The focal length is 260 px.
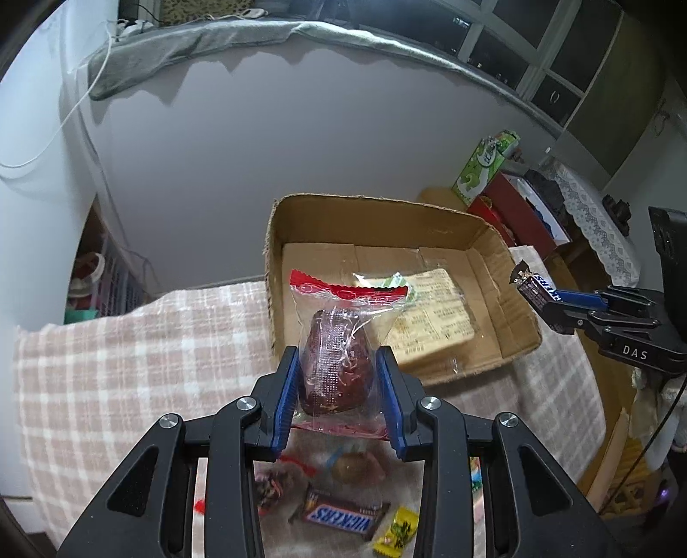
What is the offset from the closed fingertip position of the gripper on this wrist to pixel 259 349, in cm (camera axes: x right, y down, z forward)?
(-6.7, 2.0, 8.4)

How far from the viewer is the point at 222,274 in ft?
2.87

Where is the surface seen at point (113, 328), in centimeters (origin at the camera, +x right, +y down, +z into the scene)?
(-21.2, 4.0, 17.9)

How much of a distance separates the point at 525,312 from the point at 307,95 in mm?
548

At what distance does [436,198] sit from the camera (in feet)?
2.70

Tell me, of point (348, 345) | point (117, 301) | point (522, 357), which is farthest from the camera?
point (117, 301)

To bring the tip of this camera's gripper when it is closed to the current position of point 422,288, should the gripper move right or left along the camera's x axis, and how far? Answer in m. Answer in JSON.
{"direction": "right", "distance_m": 0.077}

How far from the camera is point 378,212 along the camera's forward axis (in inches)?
10.17

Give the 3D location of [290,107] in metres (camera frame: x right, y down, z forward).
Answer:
(-0.102, -0.375, 0.459)

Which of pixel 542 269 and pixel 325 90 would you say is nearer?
pixel 542 269

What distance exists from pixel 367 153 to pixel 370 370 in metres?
0.66

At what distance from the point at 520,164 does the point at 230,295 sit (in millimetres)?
965

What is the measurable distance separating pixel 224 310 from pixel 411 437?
201mm

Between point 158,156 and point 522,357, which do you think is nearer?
point 522,357

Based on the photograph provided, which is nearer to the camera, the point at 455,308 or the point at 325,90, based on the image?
the point at 455,308

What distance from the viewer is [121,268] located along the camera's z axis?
587 millimetres

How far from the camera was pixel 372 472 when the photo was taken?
17.9 centimetres

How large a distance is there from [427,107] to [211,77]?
0.52 metres

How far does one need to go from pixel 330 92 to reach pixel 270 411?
1.938 ft

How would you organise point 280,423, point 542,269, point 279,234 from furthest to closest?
point 542,269
point 279,234
point 280,423

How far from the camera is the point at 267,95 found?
41.9 cm

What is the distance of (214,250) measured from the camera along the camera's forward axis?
2.483ft

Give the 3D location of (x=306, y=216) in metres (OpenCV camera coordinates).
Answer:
(-0.030, -0.066, 0.245)

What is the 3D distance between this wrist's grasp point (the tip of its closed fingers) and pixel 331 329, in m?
0.03

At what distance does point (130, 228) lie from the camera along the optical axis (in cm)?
54.4

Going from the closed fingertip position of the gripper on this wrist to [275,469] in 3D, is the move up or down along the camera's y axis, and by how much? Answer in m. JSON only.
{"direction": "down", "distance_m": 0.096}

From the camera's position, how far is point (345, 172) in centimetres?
68.0
